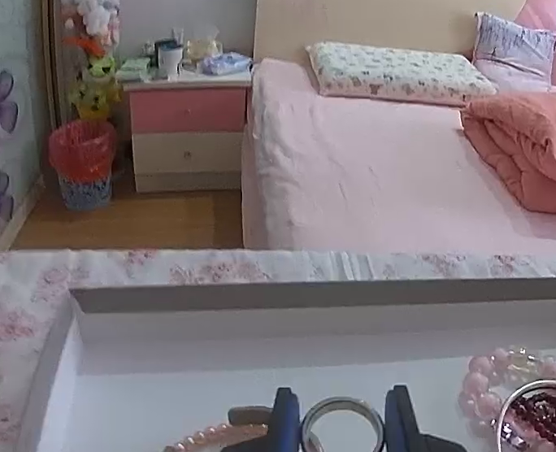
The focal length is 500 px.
Between the nightstand near (183, 117) and the pink bed near (425, 174), what's closest to the camera? Tell me briefly. -> It looks like the pink bed is nearer.
Can you tell how far the red bin near (82, 162) is from the camera? Tell me briefly. -> 173 centimeters, roughly.
How far does the shallow white tray near (345, 320) lie from the point of view of this shot? Tell me briefly. -> Around 25 centimeters.
What's the depth to point (436, 162)? Tell me briefly. -> It's roughly 125 centimeters from the lens.
Of point (119, 294) and point (81, 436), which is a longer way from the camera? Tell me briefly. -> Point (119, 294) is further.
